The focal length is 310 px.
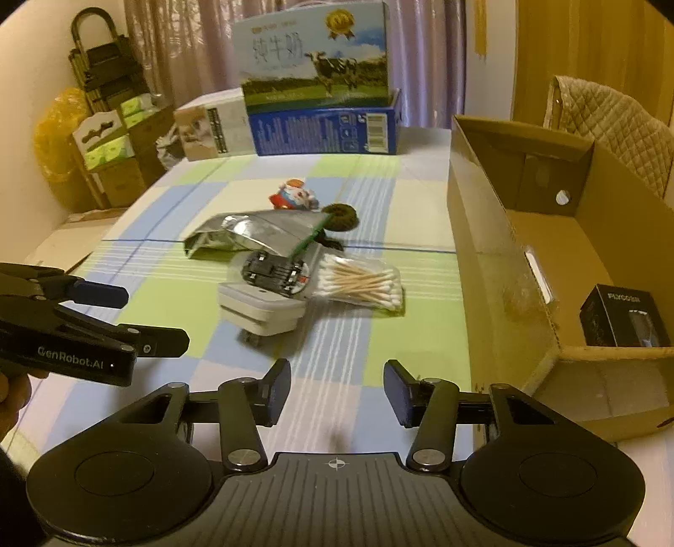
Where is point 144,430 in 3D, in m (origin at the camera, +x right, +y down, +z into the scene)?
(-0.044, 0.032, 0.058)

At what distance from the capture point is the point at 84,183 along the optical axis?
1087 millimetres

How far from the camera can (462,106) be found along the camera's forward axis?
46.52 inches

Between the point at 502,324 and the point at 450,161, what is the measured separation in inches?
10.13

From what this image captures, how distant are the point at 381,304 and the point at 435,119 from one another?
1352 millimetres

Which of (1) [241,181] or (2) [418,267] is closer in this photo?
(2) [418,267]

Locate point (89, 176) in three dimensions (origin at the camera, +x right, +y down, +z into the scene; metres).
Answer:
(-1.112, -0.525, 1.037)

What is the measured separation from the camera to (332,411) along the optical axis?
0.727 ft

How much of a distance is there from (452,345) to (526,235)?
202 millimetres

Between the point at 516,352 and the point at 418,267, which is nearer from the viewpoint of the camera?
the point at 516,352

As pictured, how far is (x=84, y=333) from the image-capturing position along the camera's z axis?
0.375 ft

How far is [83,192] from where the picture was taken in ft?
3.706

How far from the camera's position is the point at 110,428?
0.184 ft

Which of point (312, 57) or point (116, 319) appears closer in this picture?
point (116, 319)

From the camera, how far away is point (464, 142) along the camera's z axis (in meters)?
0.248

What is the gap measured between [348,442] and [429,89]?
146.9 centimetres

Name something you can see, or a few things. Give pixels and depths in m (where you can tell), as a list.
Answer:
- milk carton box [316, 59]: 0.422 m
- small black carton [619, 316]
- open cardboard box [485, 261]: 0.197 m
- pale box [207, 131]: 0.561 m

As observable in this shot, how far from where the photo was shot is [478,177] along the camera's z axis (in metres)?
0.204
